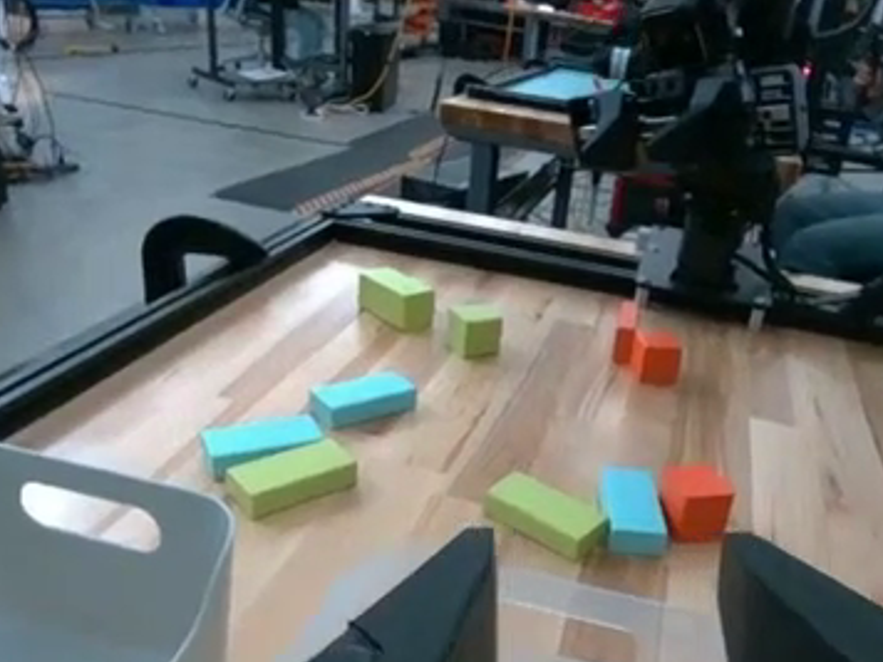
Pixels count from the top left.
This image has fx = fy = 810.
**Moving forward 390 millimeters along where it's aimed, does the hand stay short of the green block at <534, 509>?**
No.

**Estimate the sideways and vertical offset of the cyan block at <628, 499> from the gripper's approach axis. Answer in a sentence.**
The sideways and vertical offset from the gripper's axis to the cyan block at <628, 499> is 27 millimeters to the right and 128 millimeters down.

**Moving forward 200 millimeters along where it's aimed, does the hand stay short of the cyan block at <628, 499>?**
Yes.

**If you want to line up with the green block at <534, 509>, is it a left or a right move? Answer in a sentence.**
To line up with the green block at <534, 509>, the gripper must shift left.

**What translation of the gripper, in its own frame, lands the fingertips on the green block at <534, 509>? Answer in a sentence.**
In the end effector's own frame, reaching the green block at <534, 509> takes a move of 24 millimeters to the left, 125 millimeters down and 283 millimeters forward.

